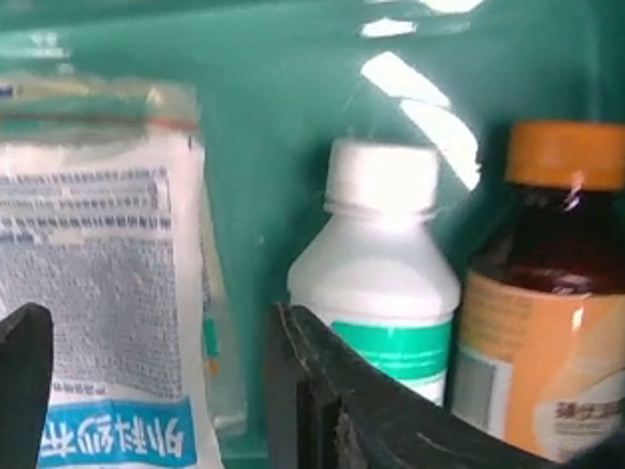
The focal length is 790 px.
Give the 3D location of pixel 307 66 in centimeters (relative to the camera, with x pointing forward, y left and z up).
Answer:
(23.2, 0.2, 4.9)

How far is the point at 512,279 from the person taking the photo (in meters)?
0.206

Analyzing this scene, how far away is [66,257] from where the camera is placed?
17.4 centimetres

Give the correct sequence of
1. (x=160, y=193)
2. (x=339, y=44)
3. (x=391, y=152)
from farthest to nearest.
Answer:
(x=339, y=44) > (x=391, y=152) > (x=160, y=193)

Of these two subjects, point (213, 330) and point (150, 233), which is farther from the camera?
point (213, 330)

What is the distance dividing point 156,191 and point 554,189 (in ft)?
0.336

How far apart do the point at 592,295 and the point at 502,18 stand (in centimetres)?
8.3

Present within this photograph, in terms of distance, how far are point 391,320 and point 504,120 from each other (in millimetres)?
73

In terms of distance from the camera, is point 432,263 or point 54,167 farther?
point 432,263

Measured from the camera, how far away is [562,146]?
20.4 centimetres

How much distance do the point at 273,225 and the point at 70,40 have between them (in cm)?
8.5

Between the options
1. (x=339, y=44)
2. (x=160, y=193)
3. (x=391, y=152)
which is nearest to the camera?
(x=160, y=193)

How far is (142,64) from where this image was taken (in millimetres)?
233

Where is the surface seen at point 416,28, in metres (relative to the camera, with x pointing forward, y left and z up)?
(0.231, -0.029, 0.059)

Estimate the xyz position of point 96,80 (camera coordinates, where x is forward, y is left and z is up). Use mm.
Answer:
(211, 60, 43)

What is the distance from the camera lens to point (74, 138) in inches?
7.83

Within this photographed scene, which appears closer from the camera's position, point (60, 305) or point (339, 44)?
point (60, 305)

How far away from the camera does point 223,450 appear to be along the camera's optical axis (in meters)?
0.241

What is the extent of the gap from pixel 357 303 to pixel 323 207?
0.139ft

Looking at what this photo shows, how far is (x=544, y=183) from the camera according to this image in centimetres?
20.7

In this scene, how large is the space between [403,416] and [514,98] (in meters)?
0.162

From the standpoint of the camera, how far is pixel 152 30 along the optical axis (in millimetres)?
232

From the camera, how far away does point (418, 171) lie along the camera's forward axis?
20.4 centimetres
